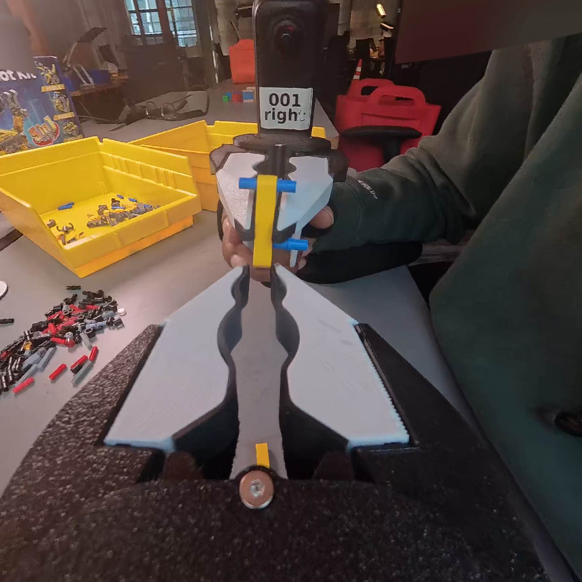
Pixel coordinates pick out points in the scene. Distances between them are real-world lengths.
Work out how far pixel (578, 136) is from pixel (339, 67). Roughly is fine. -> 167 inches
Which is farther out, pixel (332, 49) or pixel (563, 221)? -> pixel (332, 49)
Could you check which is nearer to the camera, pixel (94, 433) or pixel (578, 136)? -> pixel (94, 433)
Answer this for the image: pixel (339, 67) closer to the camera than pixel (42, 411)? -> no
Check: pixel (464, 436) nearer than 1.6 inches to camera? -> no
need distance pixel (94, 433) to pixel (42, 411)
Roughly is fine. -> 9 inches
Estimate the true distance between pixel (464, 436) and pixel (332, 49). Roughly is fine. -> 178 inches
